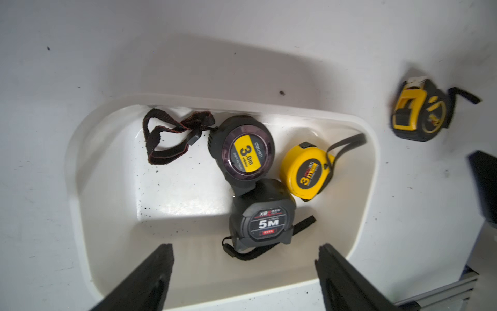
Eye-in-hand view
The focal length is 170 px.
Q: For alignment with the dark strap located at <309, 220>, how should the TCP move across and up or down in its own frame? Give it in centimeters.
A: right: 8 and down: 9
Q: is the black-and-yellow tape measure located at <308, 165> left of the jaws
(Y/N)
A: N.
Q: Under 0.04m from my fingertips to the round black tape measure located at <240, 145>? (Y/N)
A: N.
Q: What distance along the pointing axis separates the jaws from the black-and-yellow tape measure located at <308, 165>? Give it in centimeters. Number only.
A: 10
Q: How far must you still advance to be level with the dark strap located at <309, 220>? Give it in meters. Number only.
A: 0.10
